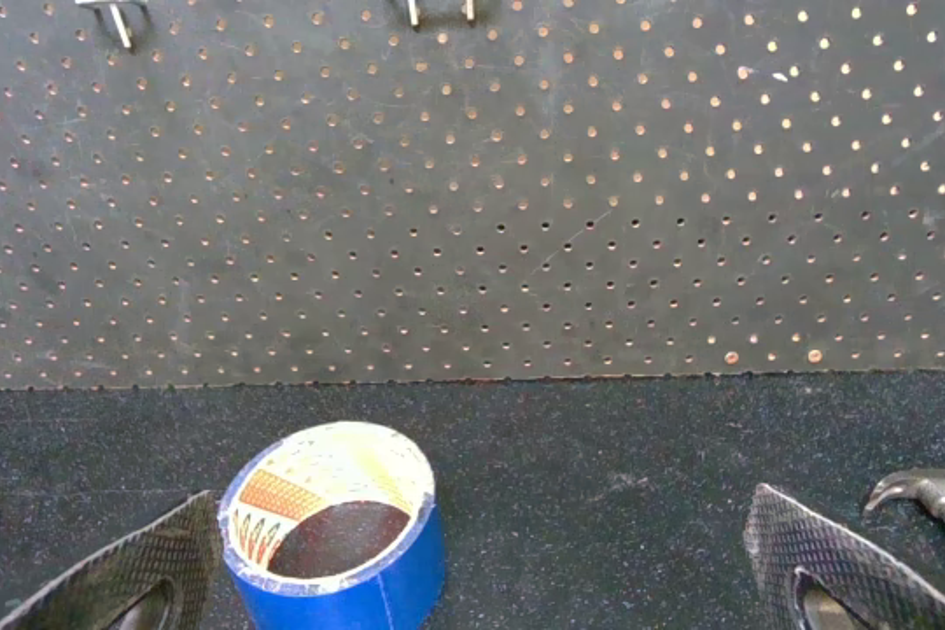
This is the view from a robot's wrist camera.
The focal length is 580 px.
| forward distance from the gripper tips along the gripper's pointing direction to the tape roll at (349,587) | 6 cm. |
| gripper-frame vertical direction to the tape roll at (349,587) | Down. |
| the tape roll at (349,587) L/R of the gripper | Left. |
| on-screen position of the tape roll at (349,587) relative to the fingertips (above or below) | Below. |
